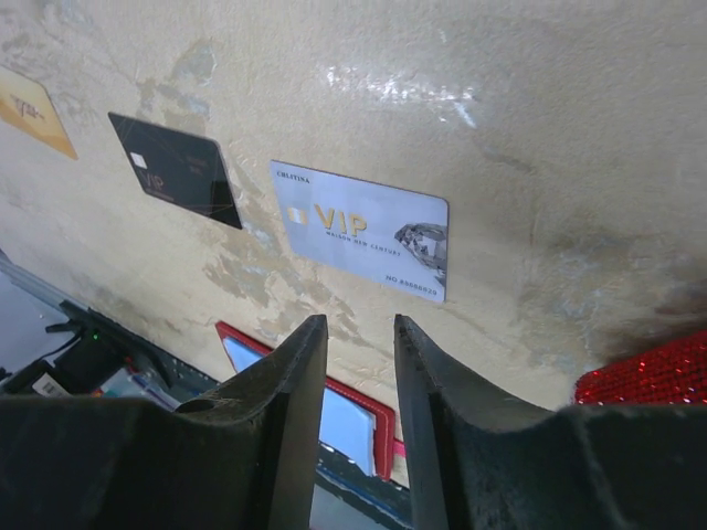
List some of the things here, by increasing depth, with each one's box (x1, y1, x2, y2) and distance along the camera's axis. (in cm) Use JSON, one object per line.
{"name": "red glittery object", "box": [574, 331, 707, 405], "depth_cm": 12.2}
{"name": "silver VIP card", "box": [271, 161, 449, 303], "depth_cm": 18.0}
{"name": "black card", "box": [108, 113, 242, 229], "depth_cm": 23.1}
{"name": "red framed tablet", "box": [215, 321, 395, 480], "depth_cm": 28.4}
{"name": "gold card", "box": [0, 65, 78, 160], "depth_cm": 28.5}

